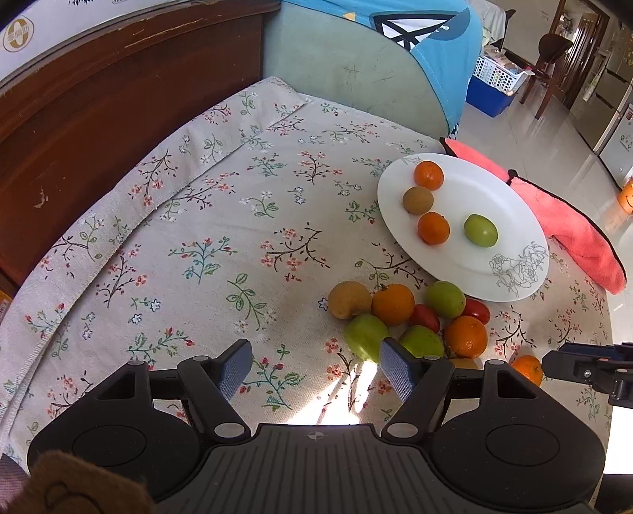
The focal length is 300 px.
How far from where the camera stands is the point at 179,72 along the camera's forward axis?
23.3 cm

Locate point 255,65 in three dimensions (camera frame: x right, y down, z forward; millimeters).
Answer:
(-94, -319, 363)

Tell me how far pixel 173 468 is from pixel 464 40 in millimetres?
472

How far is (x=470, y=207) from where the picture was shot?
29.7cm

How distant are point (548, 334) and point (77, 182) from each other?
17.90 inches

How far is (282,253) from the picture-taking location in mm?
238

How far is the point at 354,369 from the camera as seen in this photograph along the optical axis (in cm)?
19.4

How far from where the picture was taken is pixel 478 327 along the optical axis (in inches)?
7.53

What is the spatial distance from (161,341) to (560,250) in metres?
0.463

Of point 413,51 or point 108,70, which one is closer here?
point 108,70

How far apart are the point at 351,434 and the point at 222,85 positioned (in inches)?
15.85

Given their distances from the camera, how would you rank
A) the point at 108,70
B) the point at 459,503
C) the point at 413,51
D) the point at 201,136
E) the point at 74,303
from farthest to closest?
1. the point at 413,51
2. the point at 201,136
3. the point at 74,303
4. the point at 108,70
5. the point at 459,503

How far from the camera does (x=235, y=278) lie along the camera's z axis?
0.219 meters

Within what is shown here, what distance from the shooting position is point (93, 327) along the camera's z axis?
18.2 centimetres

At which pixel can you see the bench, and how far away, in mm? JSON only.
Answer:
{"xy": [166, 222], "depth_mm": 248}

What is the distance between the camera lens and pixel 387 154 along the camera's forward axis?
0.352m

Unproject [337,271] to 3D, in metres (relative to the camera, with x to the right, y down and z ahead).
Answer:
(0.016, -0.001, 0.234)

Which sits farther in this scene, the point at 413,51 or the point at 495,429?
the point at 413,51
